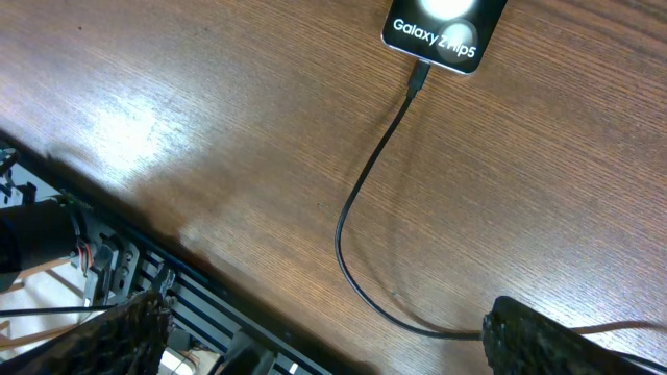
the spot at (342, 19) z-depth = 26.2 centimetres.
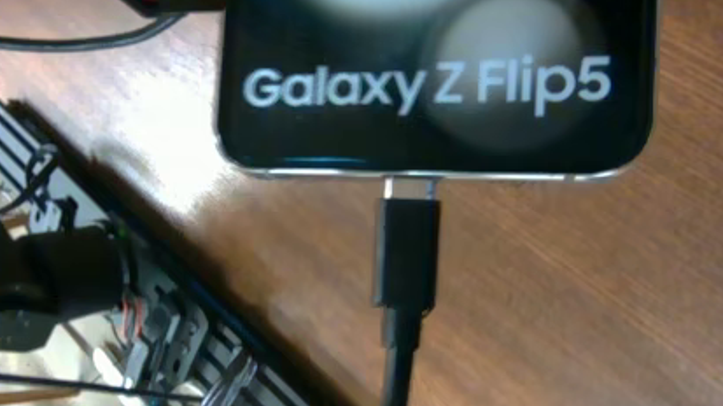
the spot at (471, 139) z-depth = 9.0 centimetres.
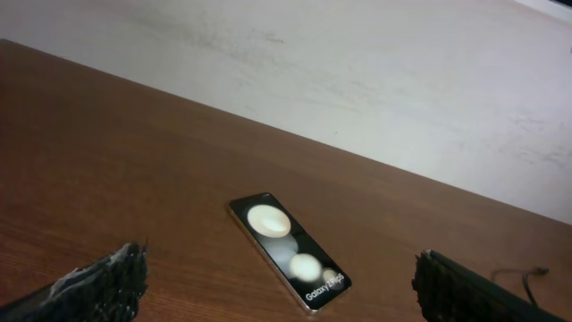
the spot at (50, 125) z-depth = 39.2 centimetres.
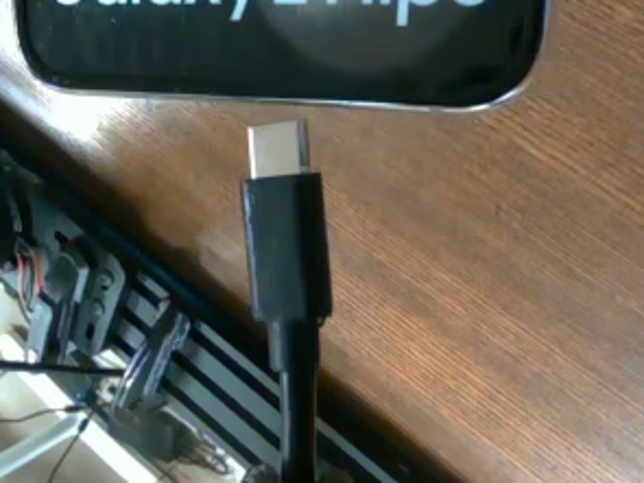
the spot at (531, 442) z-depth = 30.5 centimetres.
